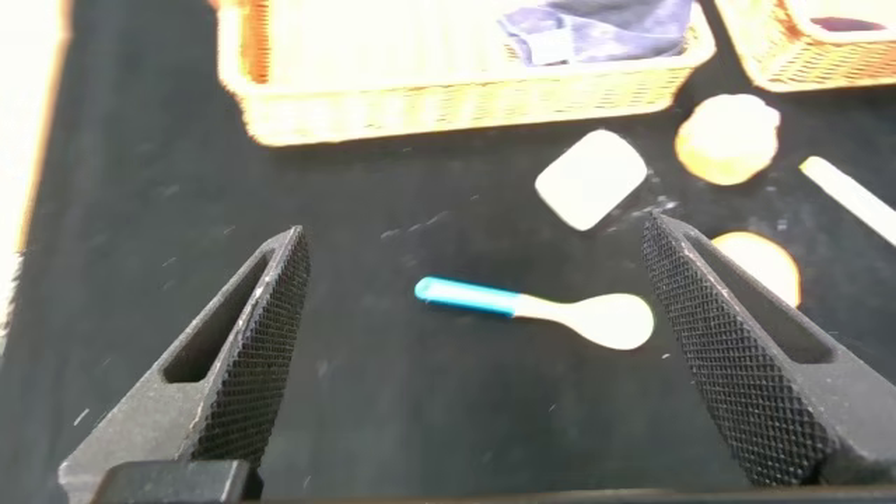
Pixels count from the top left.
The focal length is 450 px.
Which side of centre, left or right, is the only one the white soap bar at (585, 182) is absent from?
left
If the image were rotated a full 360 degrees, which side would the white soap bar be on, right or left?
right
